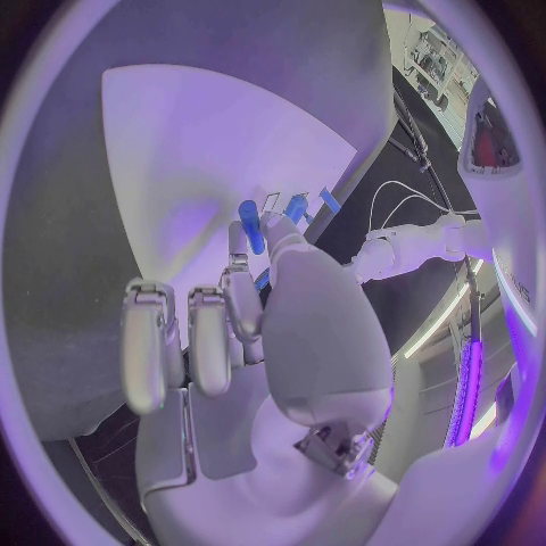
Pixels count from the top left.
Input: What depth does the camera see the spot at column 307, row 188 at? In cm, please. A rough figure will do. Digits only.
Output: 21
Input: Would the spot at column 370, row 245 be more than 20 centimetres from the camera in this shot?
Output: yes
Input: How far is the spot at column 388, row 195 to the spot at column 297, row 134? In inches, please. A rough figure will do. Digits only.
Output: 28
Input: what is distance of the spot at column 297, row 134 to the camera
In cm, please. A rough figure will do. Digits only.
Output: 12
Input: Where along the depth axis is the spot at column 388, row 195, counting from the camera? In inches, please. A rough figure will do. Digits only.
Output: 22
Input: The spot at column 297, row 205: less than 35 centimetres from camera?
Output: yes
